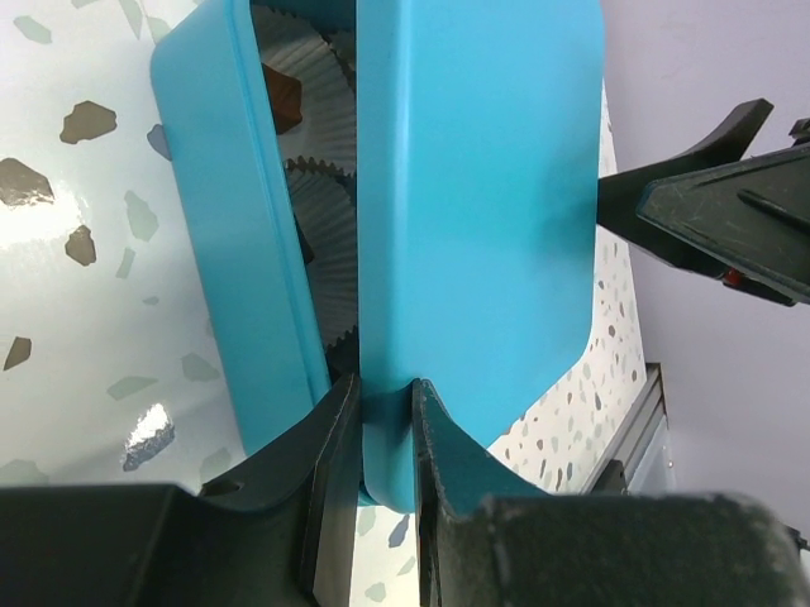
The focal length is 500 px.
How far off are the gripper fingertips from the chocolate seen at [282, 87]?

approximately 13.3cm

